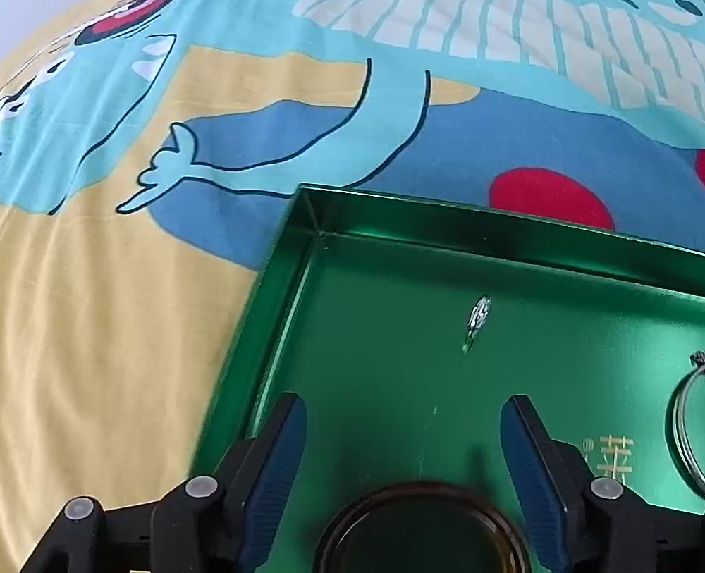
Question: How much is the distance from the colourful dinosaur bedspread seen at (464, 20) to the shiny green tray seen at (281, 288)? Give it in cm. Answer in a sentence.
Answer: The Euclidean distance from the colourful dinosaur bedspread seen at (464, 20) to the shiny green tray seen at (281, 288) measures 27.8 centimetres.

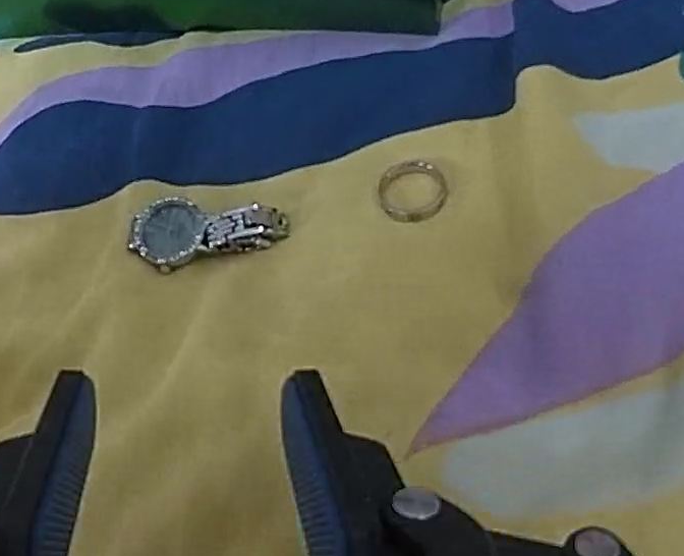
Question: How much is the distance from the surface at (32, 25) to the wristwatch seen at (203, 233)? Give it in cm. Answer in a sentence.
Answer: The Euclidean distance from the surface at (32, 25) to the wristwatch seen at (203, 233) measures 16.1 centimetres.

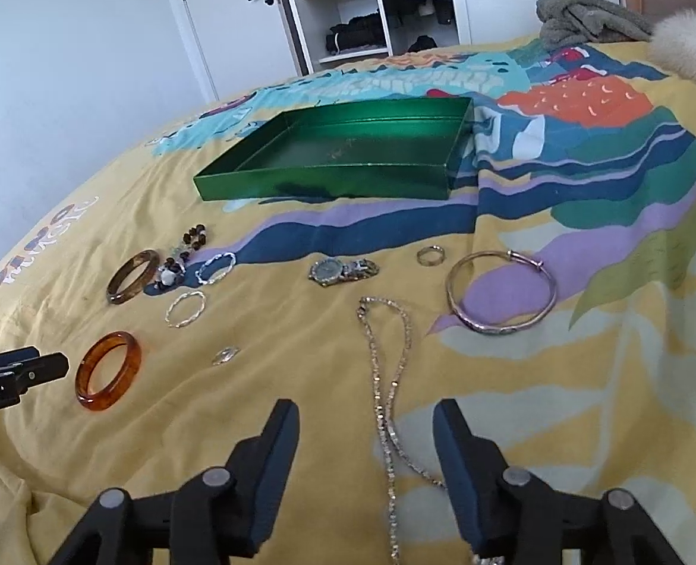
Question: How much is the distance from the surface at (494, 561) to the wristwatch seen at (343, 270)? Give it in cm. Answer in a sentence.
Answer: The Euclidean distance from the surface at (494, 561) to the wristwatch seen at (343, 270) measures 21.2 centimetres.

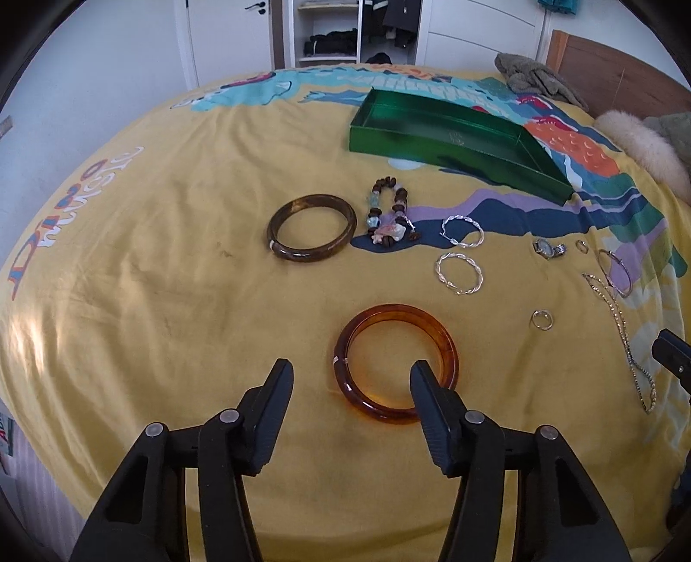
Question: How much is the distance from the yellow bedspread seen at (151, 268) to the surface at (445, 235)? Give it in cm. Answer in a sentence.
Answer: The Euclidean distance from the yellow bedspread seen at (151, 268) to the surface at (445, 235) measures 25.9 centimetres.

